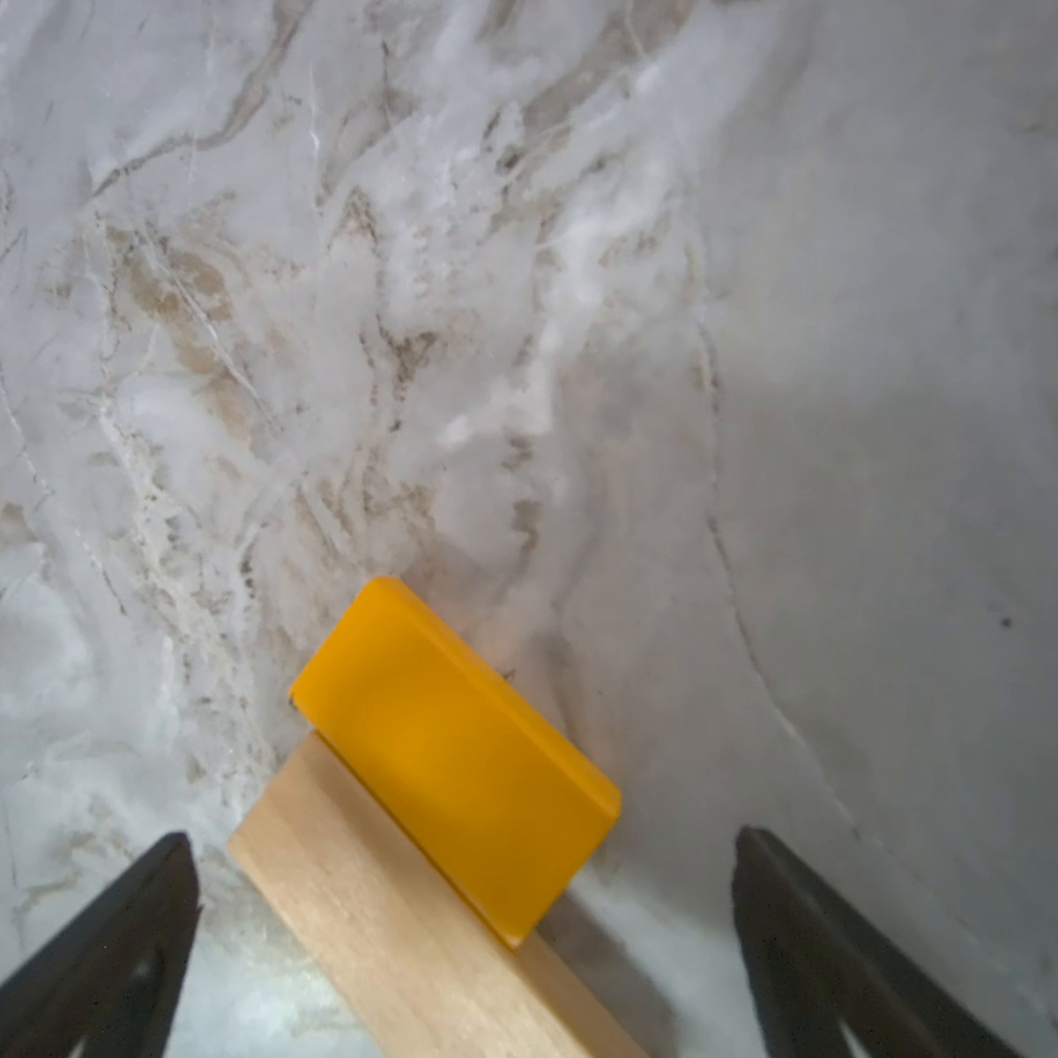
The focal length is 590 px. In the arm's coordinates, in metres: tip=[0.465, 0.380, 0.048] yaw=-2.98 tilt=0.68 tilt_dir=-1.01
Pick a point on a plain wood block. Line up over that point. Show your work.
Plain wood block: pixel (413, 915)
Going straight down, the gripper lands at: (484, 849)
Gap right in the picture ≈ -0.013 m
Gap up in the picture ≈ -0.012 m
Picture right, in the arm's axes = (cos(yaw), sin(yaw)) = (cos(-2.98), sin(-2.98)) = (-0.987, -0.161)
Picture up, in the arm's axes = (-sin(yaw), cos(yaw)) = (0.161, -0.987)
Move = gap right × picture right + gap up × picture up = -0.013 × (-0.987, -0.161) + (-0.012) × (0.161, -0.987) = (0.011, 0.014) m
Goal = tip + move = (0.465, 0.380) + (0.011, 0.014) = (0.476, 0.394) m
Distance to move = √(0.011² + 0.014²) = 0.018 m
Lined up before moving (within 0.02 m)? 0.018 < 0.02, so yes
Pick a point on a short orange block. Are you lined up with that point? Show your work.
Short orange block: pixel (450, 761)
Going straight down, the gripper lands at: (484, 849)
Gap right in the picture ≈ -0.006 m
Gap up in the picture ≈ 0.013 m
Picture right, in the arm's axes = (cos(yaw), sin(yaw)) = (cos(-2.98), sin(-2.98)) = (-0.987, -0.161)
Picture up, in the arm's axes = (-sin(yaw), cos(yaw)) = (0.161, -0.987)
Move = gap right × picture right + gap up × picture up = -0.006 × (-0.987, -0.161) + 0.013 × (0.161, -0.987) = (0.008, -0.012) m
Goal = tip + move = (0.465, 0.380) + (0.008, -0.012) = (0.473, 0.368) m
Distance to move = √(0.008² + (-0.012)²) = 0.014 m
Lined up (within 0.02 m)? 0.014 < 0.02, so yes
